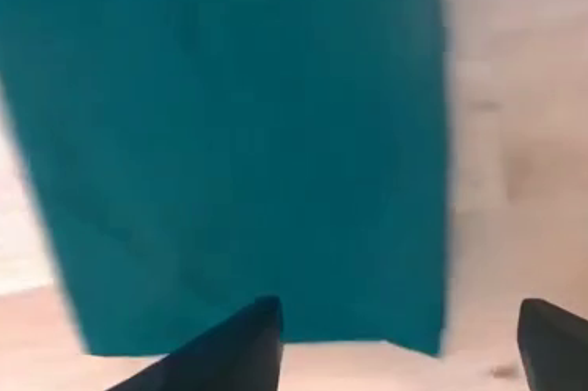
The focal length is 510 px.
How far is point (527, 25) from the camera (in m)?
0.130
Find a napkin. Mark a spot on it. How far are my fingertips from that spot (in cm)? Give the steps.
Where the fingertips would meet: at (403, 317), depth ≈ 10.9 cm
Napkin: at (231, 140), depth ≈ 14.2 cm
Forward = object depth - fingertip depth = 14.2 - 10.9 = 3.3 cm
Right of the fingertips ≈ -4.5 cm
Down from the fingertips ≈ -4.4 cm
Distance = √(forward² + right² + down²) = √(3.3² + (-4.5)² + (-4.4)²) = 7.1 cm
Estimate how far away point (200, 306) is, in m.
0.158
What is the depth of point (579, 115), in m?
0.136
